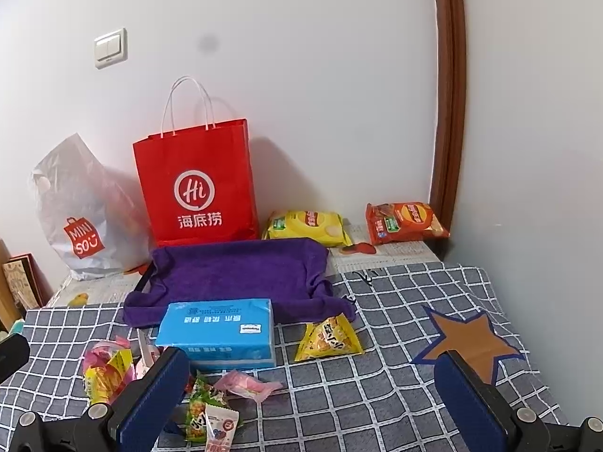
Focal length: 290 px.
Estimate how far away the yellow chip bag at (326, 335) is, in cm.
38.9
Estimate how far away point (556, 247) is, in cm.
35.6
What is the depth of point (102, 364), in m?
0.284
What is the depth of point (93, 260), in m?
0.505
